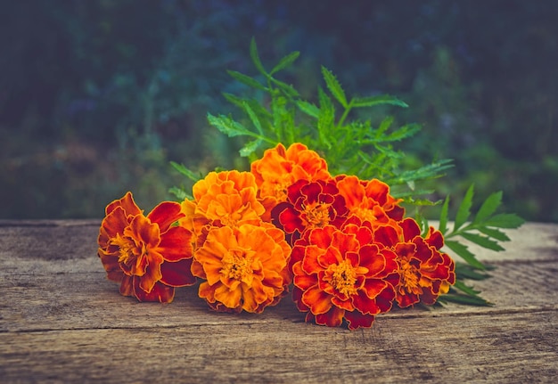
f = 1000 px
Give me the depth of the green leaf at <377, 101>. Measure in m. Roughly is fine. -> 0.50 meters
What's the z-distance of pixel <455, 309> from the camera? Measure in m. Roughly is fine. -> 0.48 meters
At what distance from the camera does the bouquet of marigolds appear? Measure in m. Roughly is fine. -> 0.47 meters
